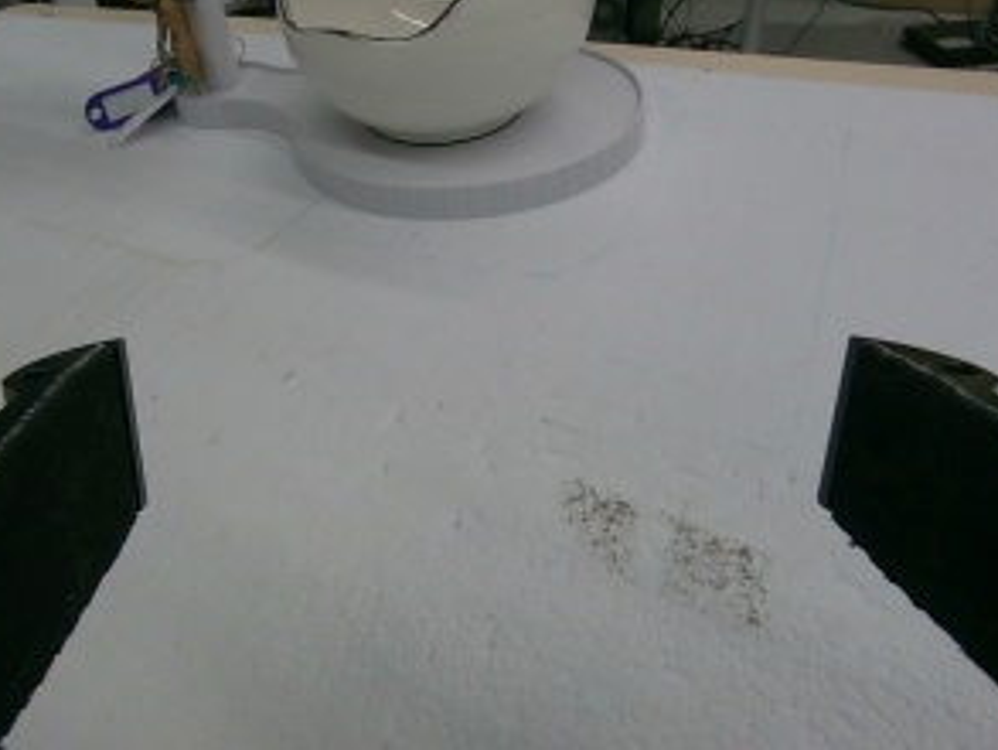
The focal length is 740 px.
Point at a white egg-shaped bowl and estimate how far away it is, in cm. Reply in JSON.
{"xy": [383, 15], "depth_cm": 35.6}
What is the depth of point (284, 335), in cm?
25.8
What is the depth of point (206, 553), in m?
0.193
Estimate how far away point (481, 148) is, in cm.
31.6
